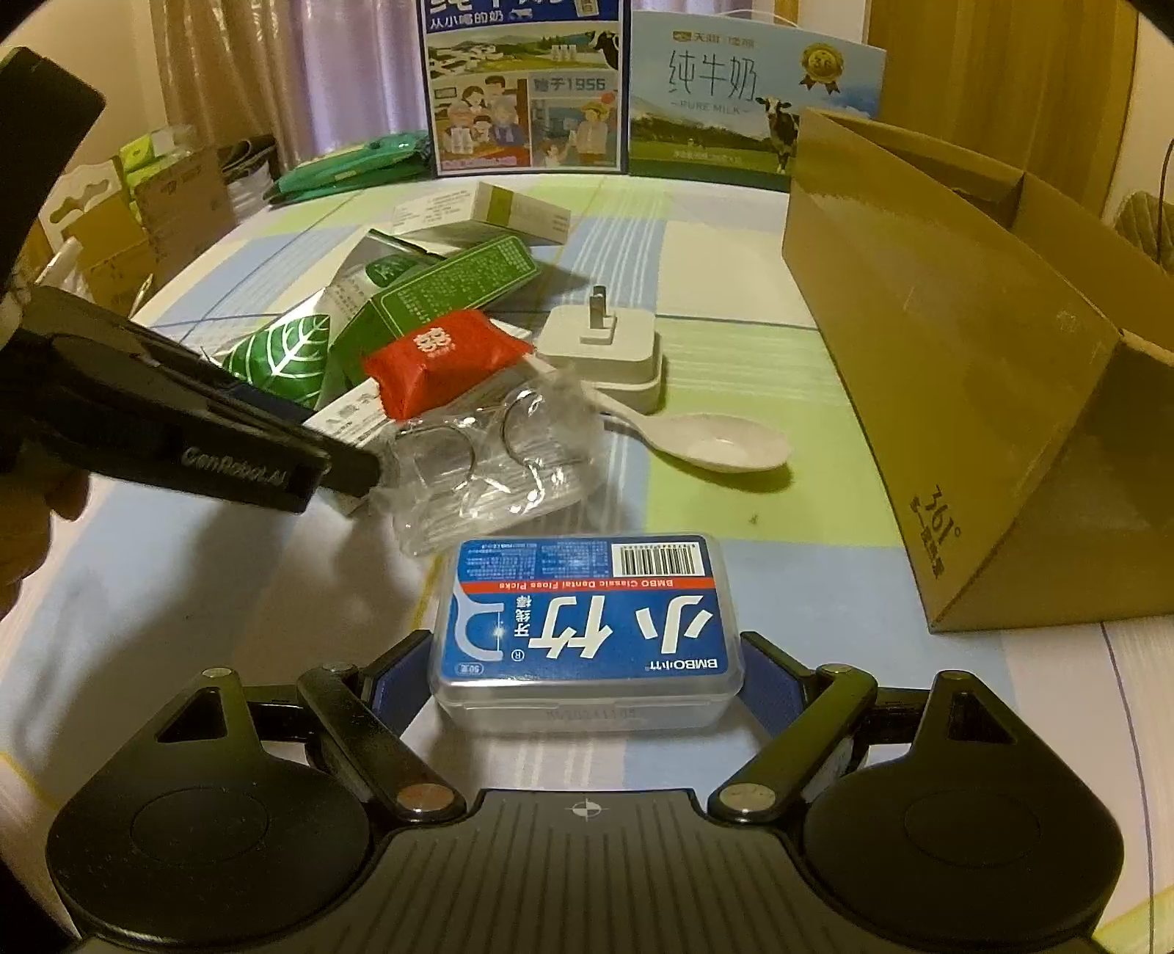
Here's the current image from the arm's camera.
Seen from the camera, the cardboard box near (x=1000, y=339) lies at a depth of 12.7 centimeters.
The direct distance between the cardboard box near (x=1000, y=339) and the blue label near (x=544, y=607) works out to 15.8 centimeters.
End to end, the blue label near (x=544, y=607) spans about 6.7 centimeters.
